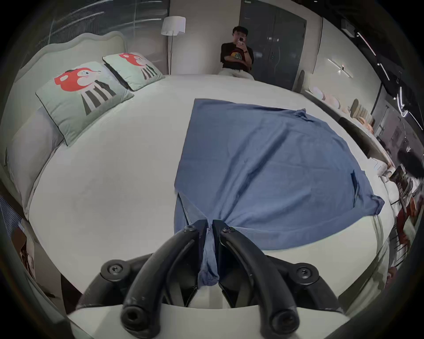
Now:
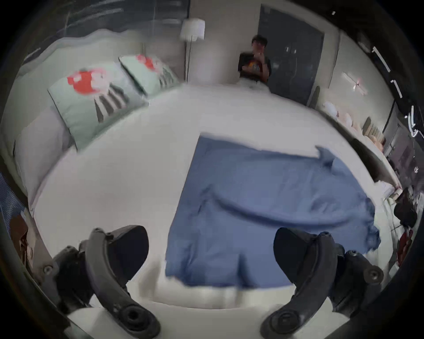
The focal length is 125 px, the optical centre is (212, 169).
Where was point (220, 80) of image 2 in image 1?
[203, 72]
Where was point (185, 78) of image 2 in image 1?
[168, 72]
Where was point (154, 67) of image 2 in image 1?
[137, 63]
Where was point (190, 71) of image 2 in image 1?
[173, 66]
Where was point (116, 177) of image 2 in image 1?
[106, 158]
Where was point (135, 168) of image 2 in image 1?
[124, 147]
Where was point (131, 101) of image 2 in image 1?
[117, 94]
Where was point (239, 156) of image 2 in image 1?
[225, 127]
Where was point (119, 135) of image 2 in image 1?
[107, 124]
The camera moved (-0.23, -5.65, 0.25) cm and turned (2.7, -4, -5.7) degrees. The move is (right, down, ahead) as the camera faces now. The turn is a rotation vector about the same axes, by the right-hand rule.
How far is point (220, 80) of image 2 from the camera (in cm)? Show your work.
Match in image 1: (203, 72)
Lens distortion: too large to triangulate
Depth ≈ 210.6 cm
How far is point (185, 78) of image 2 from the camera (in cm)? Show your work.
Match in image 1: (168, 72)
Lens distortion: too large to triangulate
Depth ≈ 206.3 cm
